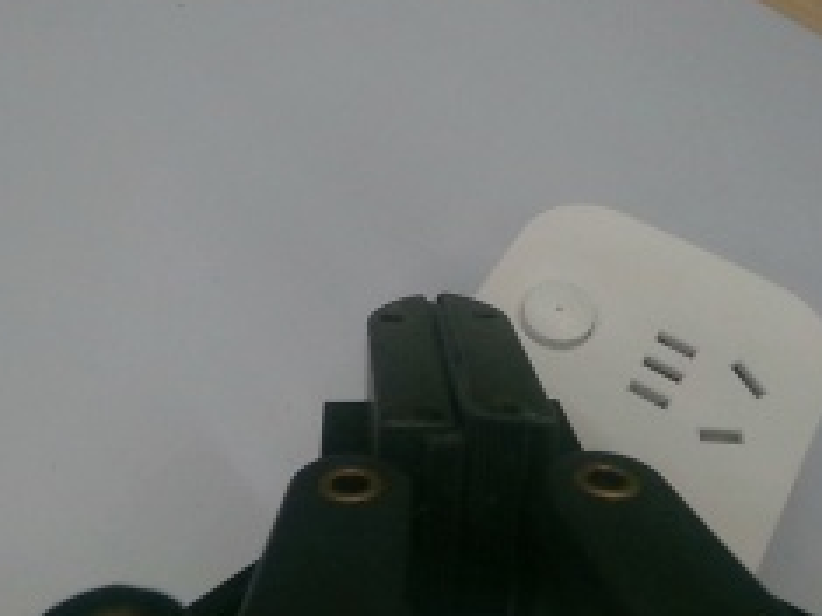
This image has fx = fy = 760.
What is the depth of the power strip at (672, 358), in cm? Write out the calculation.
True size ≈ 6.7 cm
Endpoints: (514, 242), (802, 453)
Apparent size = √((802 − 514)² + (453 − 242)²) = 357 px
Distance from the camera = focal length × true size / apparent size = 760 × 6.7 / 357 = 14.3 cm
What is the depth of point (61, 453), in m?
0.177
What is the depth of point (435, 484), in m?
0.077
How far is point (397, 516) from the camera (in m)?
0.066
